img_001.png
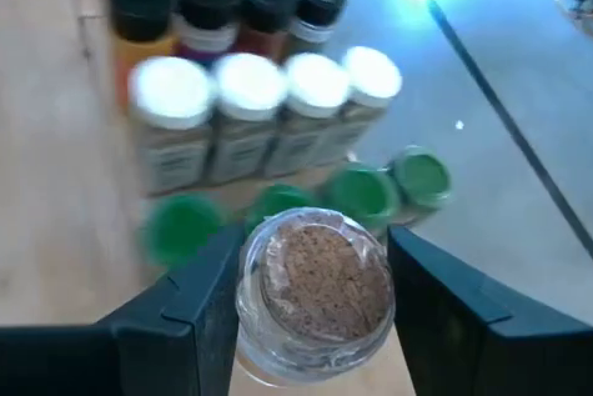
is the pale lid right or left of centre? left
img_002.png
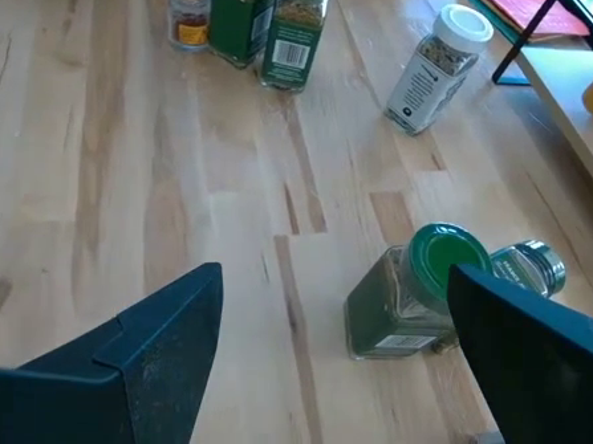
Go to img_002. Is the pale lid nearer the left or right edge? right
